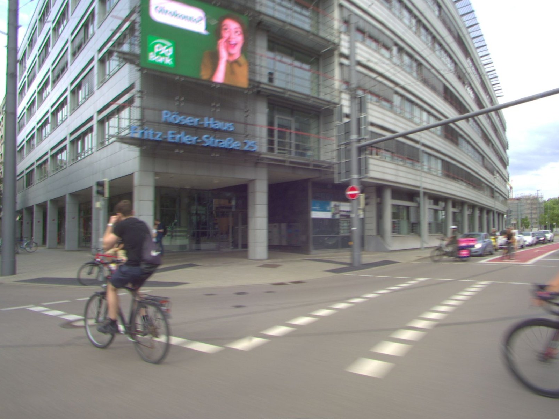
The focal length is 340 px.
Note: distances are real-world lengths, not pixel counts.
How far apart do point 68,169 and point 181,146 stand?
13.9 metres

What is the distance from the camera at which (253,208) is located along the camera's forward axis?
17.2 meters

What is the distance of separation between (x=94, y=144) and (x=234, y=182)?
916cm

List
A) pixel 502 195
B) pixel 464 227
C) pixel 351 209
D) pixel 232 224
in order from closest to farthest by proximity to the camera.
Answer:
pixel 351 209 < pixel 232 224 < pixel 464 227 < pixel 502 195

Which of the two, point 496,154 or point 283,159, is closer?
point 283,159

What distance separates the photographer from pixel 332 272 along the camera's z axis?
1362 cm

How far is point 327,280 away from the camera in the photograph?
465 inches

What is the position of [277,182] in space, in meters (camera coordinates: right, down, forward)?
(-0.10, -1.65, 22.30)

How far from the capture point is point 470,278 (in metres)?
11.1

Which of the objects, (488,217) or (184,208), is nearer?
(184,208)

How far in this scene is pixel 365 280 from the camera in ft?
37.9

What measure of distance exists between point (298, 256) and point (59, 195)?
18.6m

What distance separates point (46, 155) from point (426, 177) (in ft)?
104

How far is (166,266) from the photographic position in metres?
4.00

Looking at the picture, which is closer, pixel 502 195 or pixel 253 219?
pixel 253 219

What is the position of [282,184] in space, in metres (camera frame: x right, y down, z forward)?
(0.18, -1.58, 22.32)

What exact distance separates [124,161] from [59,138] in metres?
14.3

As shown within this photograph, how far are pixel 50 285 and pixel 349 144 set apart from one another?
13.2m

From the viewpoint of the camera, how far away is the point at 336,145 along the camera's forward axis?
1771 cm

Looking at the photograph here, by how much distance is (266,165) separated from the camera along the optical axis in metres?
17.5

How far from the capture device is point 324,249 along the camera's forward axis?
20.8 meters

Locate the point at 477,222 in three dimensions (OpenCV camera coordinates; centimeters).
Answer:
(2372, 145, 3967)

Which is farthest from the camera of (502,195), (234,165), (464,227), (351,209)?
(502,195)
